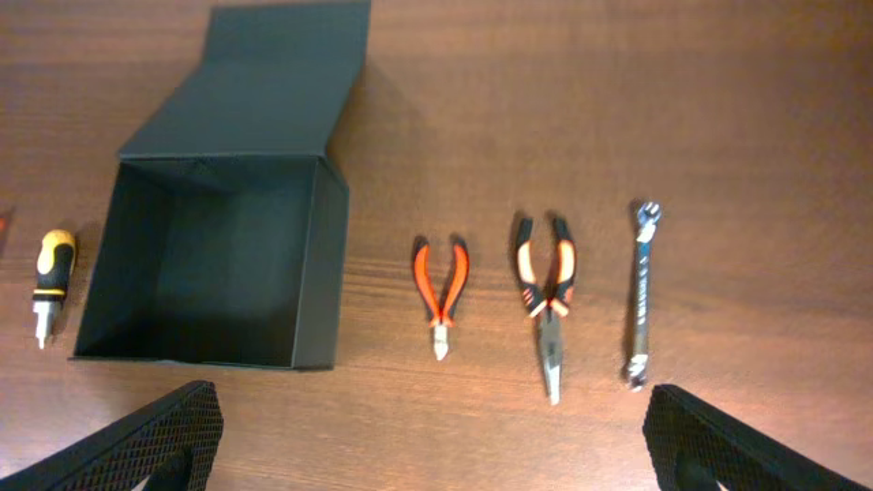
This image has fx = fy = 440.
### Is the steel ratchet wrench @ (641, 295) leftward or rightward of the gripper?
Horizontally, the steel ratchet wrench @ (641, 295) is offset from the gripper to the right.

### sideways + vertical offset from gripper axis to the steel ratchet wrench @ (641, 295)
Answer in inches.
The alignment correction needed for the steel ratchet wrench @ (641, 295) in the gripper's own frame is 7.3 in right and 5.3 in down.

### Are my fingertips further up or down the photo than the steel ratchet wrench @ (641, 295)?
In the photo, the fingertips appear further down.

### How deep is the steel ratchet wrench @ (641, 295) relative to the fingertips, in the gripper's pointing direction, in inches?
Along where the gripper points, the separation between its tips and the steel ratchet wrench @ (641, 295) is 10.7 in.

